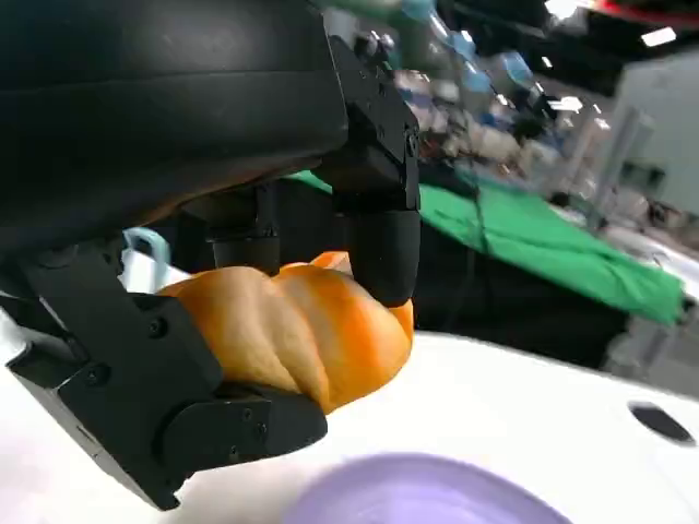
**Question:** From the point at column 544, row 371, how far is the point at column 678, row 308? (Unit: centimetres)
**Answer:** 32.8 cm

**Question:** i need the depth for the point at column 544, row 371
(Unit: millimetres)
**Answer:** 475 mm

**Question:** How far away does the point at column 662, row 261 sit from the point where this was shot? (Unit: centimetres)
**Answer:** 102.6 cm

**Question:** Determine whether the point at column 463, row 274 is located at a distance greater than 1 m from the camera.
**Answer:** No

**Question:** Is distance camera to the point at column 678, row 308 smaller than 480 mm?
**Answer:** No

